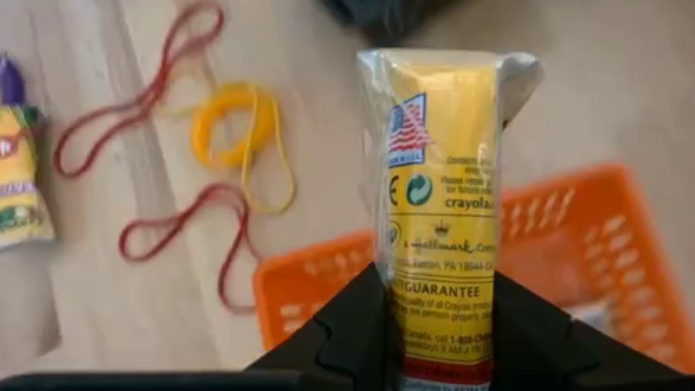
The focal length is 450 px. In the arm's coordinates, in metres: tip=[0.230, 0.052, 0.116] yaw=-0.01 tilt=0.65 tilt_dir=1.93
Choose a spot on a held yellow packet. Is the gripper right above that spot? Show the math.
Held yellow packet: at (442, 214)
Where the gripper would land: (425, 279)
Error right in the picture ~ 0.009 m
Error up in the picture ~ 0.009 m
Picture right, in the arm's axes = (cos(yaw), sin(yaw)) = (cos(-0.01), sin(-0.01)) = (1.000, -0.010)
Picture up, in the arm's axes = (-sin(yaw), cos(yaw)) = (0.010, 1.000)
Move = error right * picture right + error up * picture up = 0.009 * (1.000, -0.010) + 0.009 * (0.010, 1.000) = (0.009, 0.009) m
Goal = tip + move = (0.230, 0.052) + (0.009, 0.009) = (0.239, 0.061) m
Distance to move = sqrt(0.009**2 + 0.009**2) = 0.013 m
Lined up (within 0.02 m)? 0.013 < 0.02, so yes
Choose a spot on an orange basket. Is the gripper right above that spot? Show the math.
Orange basket: at (616, 248)
Where the gripper would land: (425, 279)
Error right in the picture ~ 0.063 m
Error up in the picture ~ 0.018 m
Picture right, in the arm's axes = (cos(yaw), sin(yaw)) = (cos(-0.01), sin(-0.01)) = (1.000, -0.010)
Picture up, in the arm's axes = (-sin(yaw), cos(yaw)) = (0.010, 1.000)
Move = error right * picture right + error up * picture up = 0.063 * (1.000, -0.010) + 0.018 * (0.010, 1.000) = (0.063, 0.017) m
Goal = tip + move = (0.230, 0.052) + (0.063, 0.017) = (0.293, 0.069) m
Distance to move = sqrt(0.063**2 + 0.017**2) = 0.065 m
Lined up (within 0.02 m)? 0.065 >= 0.02, so no
